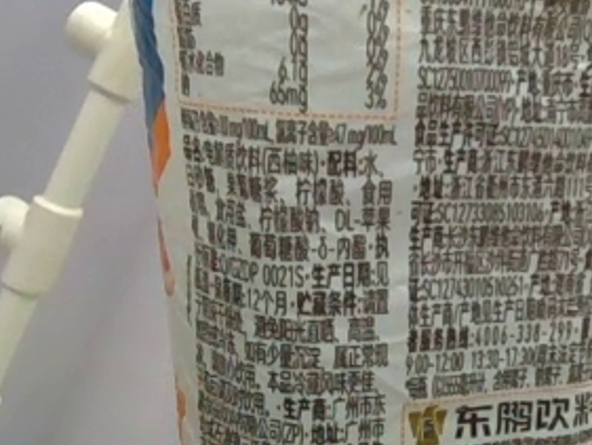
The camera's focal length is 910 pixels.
If I'm looking through this camera, how far away is point (508, 275)?
Approximately 84 millimeters.
Work out how far point (485, 152) is from the camera's viewpoint.
Approximately 81 millimeters.
How far does the camera sit from point (437, 224)?
Approximately 82 millimeters.
Report the point-to-point distance between point (508, 275) and point (485, 152).
Approximately 12 millimeters.
Is point (563, 49) less than 51 millimeters out from the lens?
Nope.
Estimate the distance that separates point (437, 224) and point (574, 384).
Approximately 23 millimeters.
Please tell me the depth of point (574, 384) as seen from the camera.
Approximately 88 millimeters.
